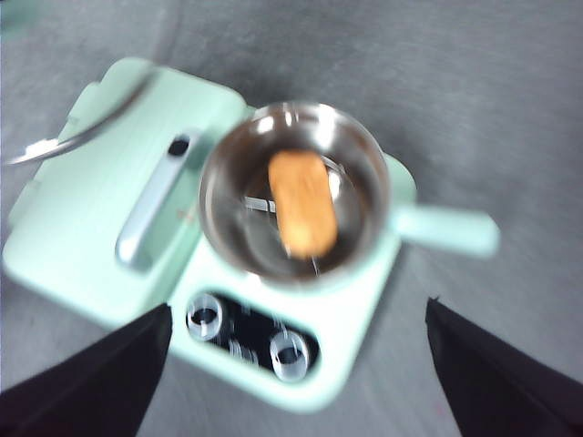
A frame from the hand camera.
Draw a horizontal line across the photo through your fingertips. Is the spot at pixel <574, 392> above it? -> no
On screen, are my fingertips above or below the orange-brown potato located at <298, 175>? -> below
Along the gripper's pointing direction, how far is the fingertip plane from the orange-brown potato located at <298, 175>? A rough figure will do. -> 8 in
